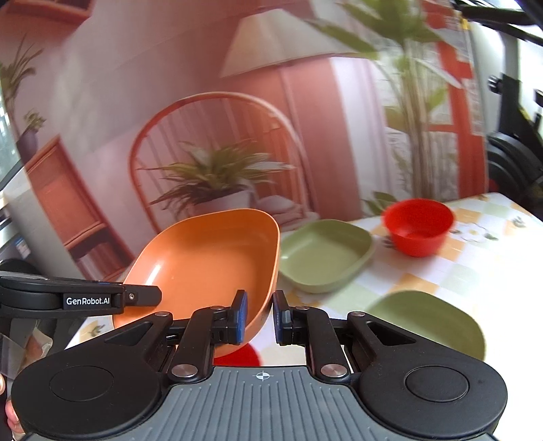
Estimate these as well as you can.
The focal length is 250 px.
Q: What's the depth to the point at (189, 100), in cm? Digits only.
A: 45.6
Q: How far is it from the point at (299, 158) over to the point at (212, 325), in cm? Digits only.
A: 50.8
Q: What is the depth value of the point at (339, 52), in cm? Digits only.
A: 39.7
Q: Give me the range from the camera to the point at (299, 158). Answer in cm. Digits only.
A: 53.9
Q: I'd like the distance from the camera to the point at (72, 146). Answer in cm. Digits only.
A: 48.3
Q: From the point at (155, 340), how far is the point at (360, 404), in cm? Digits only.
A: 6.2
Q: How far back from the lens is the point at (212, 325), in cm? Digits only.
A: 8.7
